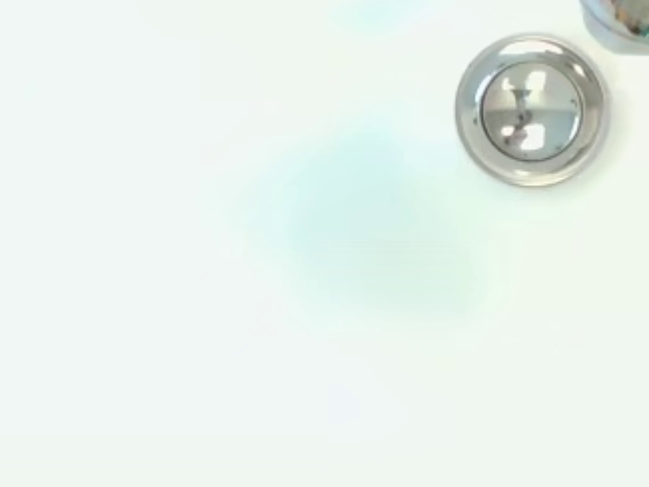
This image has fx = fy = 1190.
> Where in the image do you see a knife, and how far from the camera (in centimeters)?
no knife in this image
